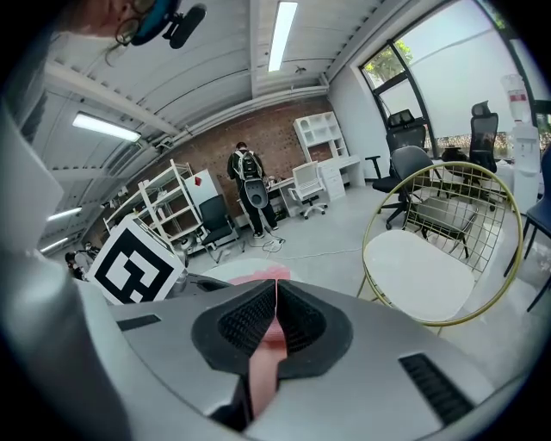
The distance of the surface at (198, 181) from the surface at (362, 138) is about 11 ft.
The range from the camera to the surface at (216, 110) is 7 ft.
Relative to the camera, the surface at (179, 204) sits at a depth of 8 ft.
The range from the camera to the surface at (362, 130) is 7 ft.
